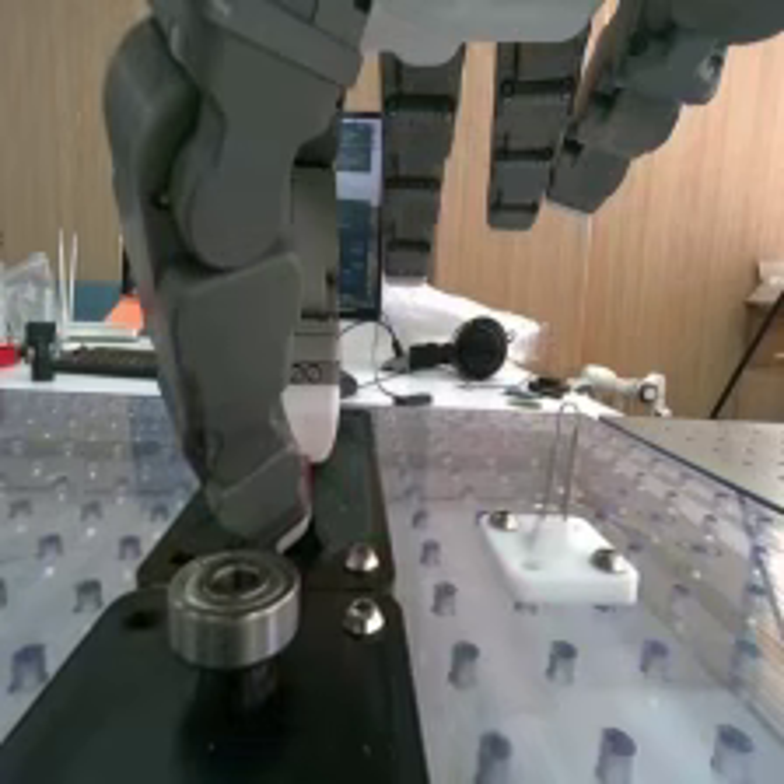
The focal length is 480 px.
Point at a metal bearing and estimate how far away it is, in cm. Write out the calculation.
Position in the image: (232, 614)
Opposite edges: (169, 610), (299, 610)
Apparent span = 299 - 169 = 130 px
Real span ≈ 2.2 cm
Depth = focal length · real span / apparent span = 480 · 2.2 / 130 = 8.1 cm
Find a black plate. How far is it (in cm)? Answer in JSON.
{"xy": [120, 701], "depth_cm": 8.5}
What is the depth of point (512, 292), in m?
2.509
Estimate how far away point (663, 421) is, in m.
0.385
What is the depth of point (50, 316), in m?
1.019
